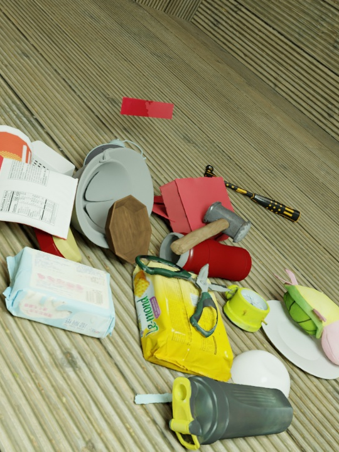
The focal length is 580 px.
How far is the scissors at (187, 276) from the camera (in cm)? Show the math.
Edge pixels: (137, 256), (211, 334)
Real size across the view ≈ 19.1 cm
Apparent size = √((211 − 137)² + (334 − 256)²) = 108 px
Depth = focal length × real size / apparent size = 580 × 19.1 / 108 = 102.6 cm
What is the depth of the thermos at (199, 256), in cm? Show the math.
Edge pixels: (160, 245), (251, 267)
Real size across the view ≈ 19.5 cm
Apparent size = √((251 − 160)² + (267 − 245)²) = 94 px
Depth = focal length × real size / apparent size = 580 × 19.5 / 94 = 120.3 cm
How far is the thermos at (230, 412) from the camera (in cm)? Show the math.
Edge pixels: (171, 407), (293, 416)
Real size across the view ≈ 18.4 cm
Apparent size = √((293 − 171)² + (416 − 407)²) = 122 px
Depth = focal length × real size / apparent size = 580 × 18.4 / 122 = 87.5 cm
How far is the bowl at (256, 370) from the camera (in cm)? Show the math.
Edge pixels: (231, 364), (290, 379)
Real size across the view ≈ 10.6 cm
Apparent size = √((290 − 231)² + (379 − 364)²) = 61 px
Depth = focal length × real size / apparent size = 580 × 10.6 / 61 = 100.8 cm
